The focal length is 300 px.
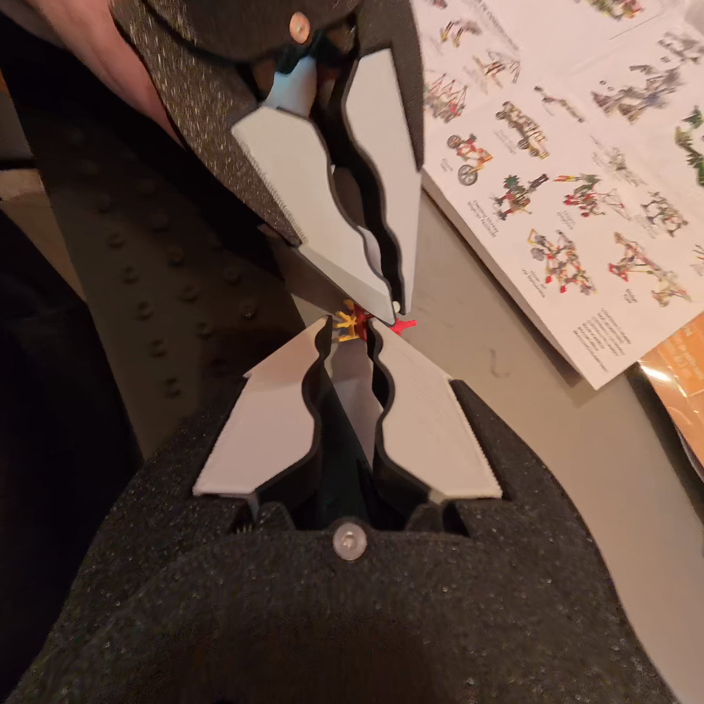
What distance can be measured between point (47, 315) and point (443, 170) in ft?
0.841

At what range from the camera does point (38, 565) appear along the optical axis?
0.466ft

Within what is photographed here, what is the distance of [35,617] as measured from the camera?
14.1cm

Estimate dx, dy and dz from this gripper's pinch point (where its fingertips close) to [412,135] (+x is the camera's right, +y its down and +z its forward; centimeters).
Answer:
(2.4, -7.2, -3.4)

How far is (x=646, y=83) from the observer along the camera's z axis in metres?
0.224

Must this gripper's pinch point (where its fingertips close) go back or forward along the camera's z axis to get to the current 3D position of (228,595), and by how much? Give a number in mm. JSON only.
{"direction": "back", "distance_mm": 108}

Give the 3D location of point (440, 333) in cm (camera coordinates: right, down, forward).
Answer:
(5.6, -1.1, 18.6)

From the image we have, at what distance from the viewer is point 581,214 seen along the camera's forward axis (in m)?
0.190

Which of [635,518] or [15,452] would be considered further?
[635,518]

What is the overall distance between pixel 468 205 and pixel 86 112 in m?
0.231

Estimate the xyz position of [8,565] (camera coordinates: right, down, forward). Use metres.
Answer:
(-0.153, 0.095, 0.131)

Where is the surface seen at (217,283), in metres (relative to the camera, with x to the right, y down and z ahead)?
(-0.073, -0.037, 0.160)

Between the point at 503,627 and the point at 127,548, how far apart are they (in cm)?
6.3

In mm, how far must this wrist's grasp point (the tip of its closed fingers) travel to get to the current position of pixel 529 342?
120

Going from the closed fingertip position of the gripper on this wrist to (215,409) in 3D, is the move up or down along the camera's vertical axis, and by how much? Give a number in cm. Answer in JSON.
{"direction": "down", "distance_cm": 3.1}

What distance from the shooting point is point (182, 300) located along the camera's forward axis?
156mm

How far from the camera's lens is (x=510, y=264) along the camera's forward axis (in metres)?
0.183

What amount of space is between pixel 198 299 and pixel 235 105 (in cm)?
9.4

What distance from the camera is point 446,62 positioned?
20.7 centimetres

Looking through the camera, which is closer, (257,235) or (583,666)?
(583,666)

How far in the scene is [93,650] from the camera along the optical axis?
40 millimetres

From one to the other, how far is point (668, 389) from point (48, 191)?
14.54 inches

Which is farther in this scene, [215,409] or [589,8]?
[589,8]

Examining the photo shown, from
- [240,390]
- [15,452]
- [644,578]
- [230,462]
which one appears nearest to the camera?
[230,462]

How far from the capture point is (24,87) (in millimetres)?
168

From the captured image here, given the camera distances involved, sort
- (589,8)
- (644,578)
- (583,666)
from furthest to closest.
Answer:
(589,8)
(644,578)
(583,666)

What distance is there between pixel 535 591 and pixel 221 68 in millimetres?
143
